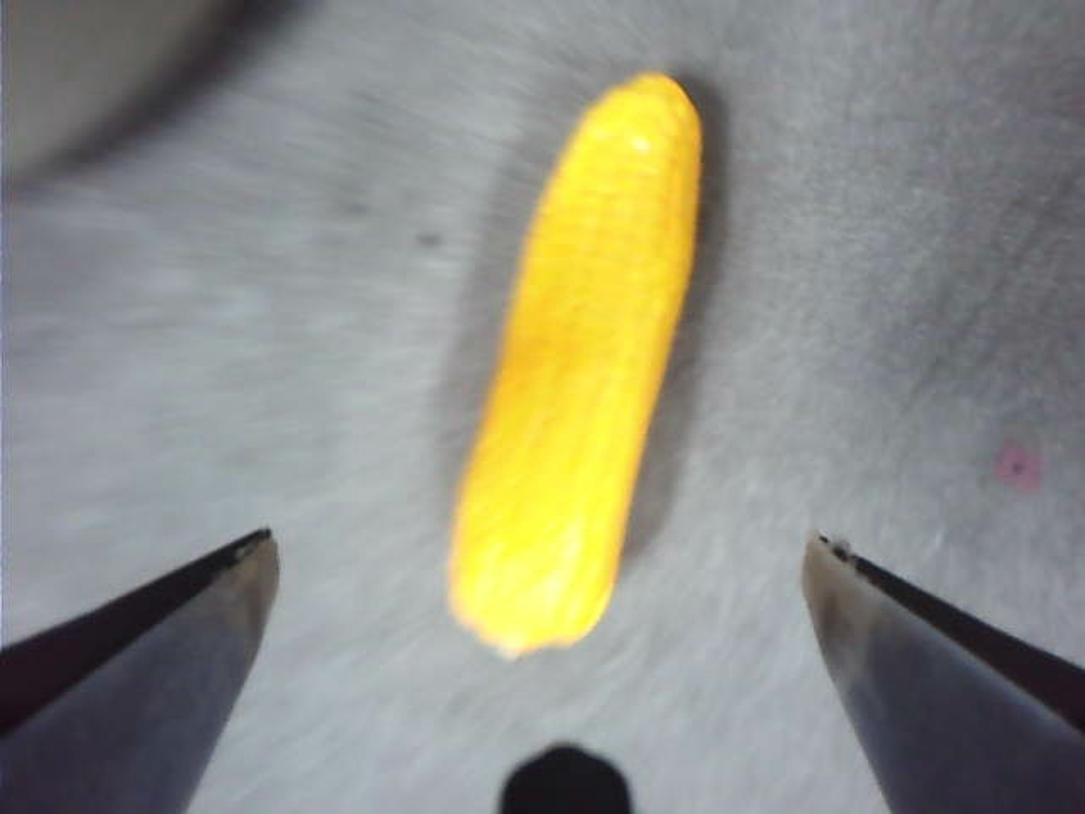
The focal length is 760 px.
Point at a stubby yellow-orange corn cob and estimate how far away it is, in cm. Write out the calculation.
Pixel: (607, 253)
Edges: (508, 653), (650, 74)
Apparent size = sqrt((650 - 508)**2 + (653 - 74)**2) = 596 px
Physical size ~ 14.2 cm
Distance from the camera = focal length * physical size / apparent size = 760 * 14.2 / 596 = 18.1 cm
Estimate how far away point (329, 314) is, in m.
0.214
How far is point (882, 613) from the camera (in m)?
0.108
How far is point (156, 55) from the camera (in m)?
0.186
